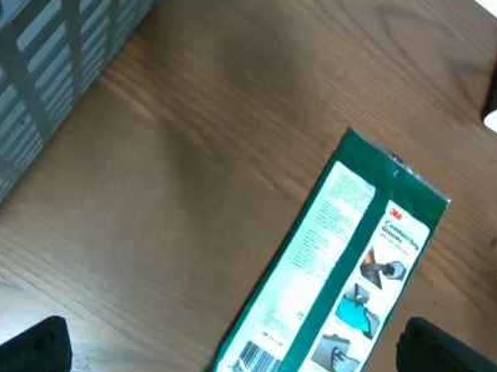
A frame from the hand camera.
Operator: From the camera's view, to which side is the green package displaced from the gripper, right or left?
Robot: right
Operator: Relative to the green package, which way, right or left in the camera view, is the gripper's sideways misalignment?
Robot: left
